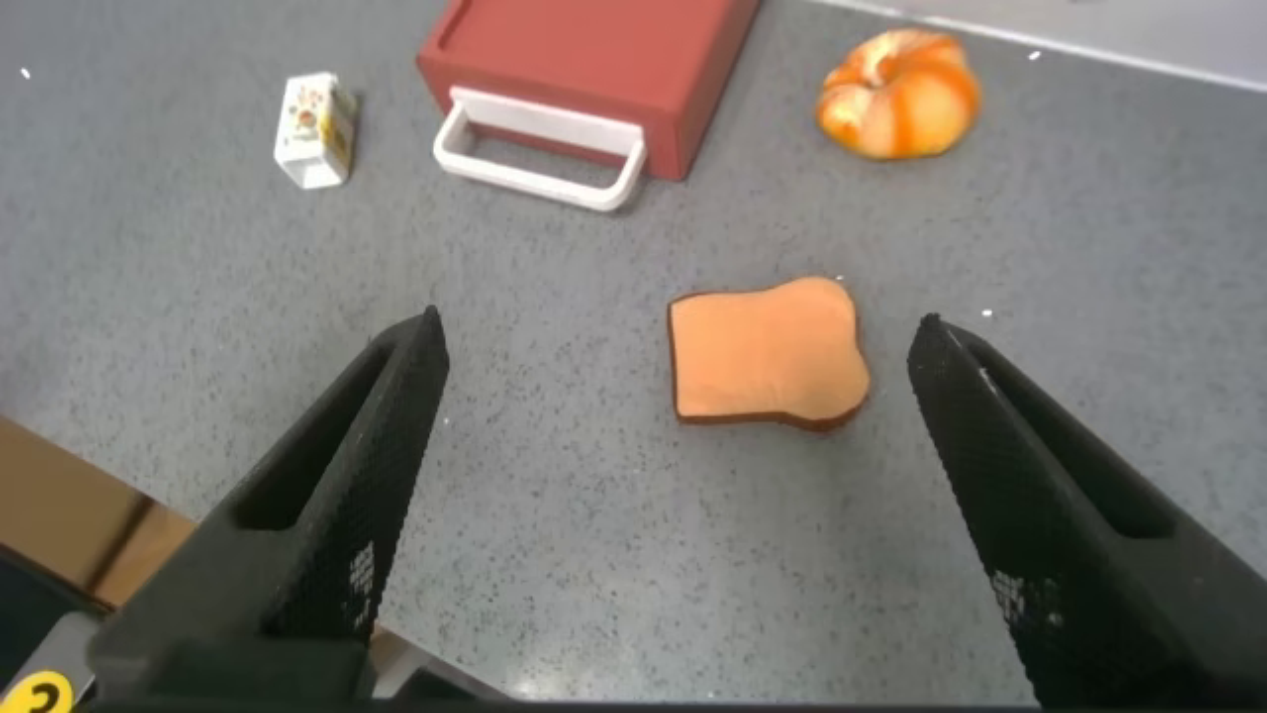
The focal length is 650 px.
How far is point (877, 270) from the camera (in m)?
0.43
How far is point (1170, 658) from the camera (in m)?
0.06
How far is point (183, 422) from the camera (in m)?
0.46
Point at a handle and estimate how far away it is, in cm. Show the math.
Location: (569, 127)
Endpoints: (530, 193), (549, 108)
Size in pixels = √((549 - 530)² + (193 - 108)²) = 87 px
Physical size ≈ 6.3 cm
Distance = focal length × physical size / size in pixels = 650 × 6.3 / 87 = 47.1 cm
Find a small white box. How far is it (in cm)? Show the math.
Location: (319, 107)
Endpoints: (310, 187), (320, 75)
Size in pixels = √((320 - 310)² + (187 - 75)²) = 112 px
Physical size ≈ 8.9 cm
Distance = focal length × physical size / size in pixels = 650 × 8.9 / 112 = 51.7 cm
